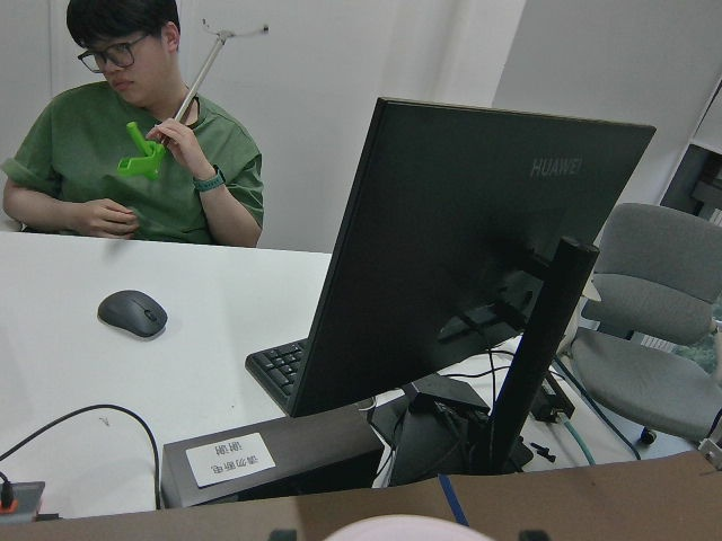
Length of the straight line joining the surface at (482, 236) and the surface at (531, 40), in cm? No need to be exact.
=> 136 cm
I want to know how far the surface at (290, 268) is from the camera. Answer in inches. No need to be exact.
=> 42 in
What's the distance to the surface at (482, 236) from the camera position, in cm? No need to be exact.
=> 52 cm
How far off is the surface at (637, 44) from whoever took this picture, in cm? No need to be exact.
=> 175 cm
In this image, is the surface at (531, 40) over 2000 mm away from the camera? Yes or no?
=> no
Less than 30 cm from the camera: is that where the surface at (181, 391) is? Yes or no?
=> no
